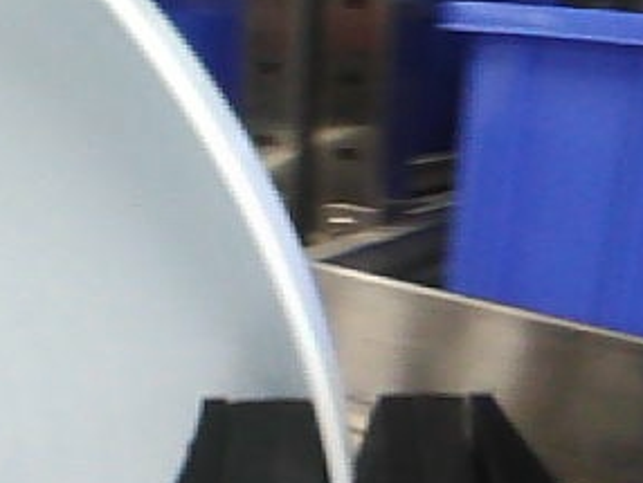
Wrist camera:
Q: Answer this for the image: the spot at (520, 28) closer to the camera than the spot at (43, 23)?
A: no
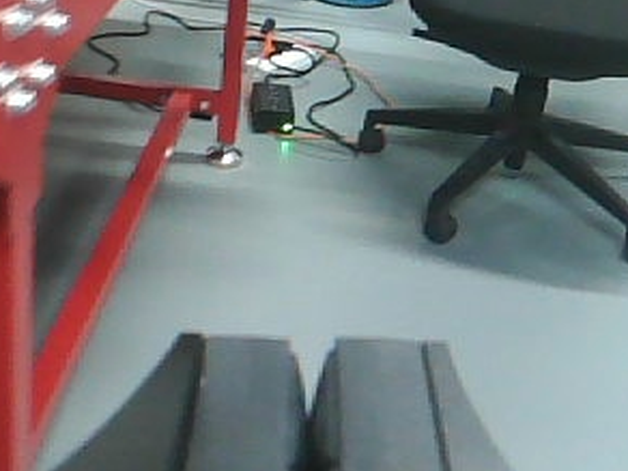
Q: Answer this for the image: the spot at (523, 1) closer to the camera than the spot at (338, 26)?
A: yes
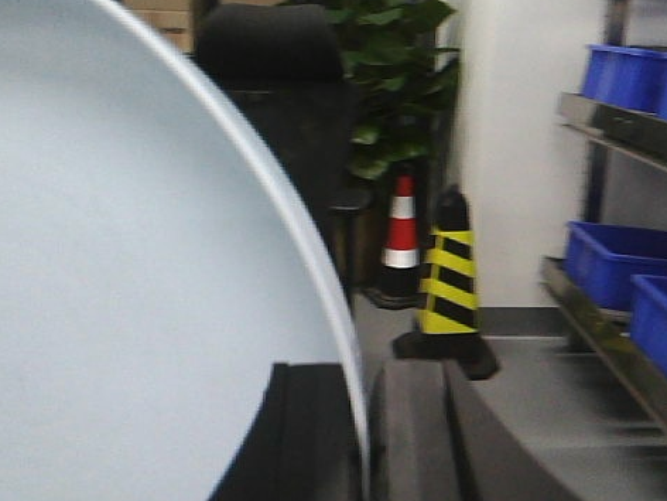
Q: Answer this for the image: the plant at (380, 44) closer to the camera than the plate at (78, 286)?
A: no
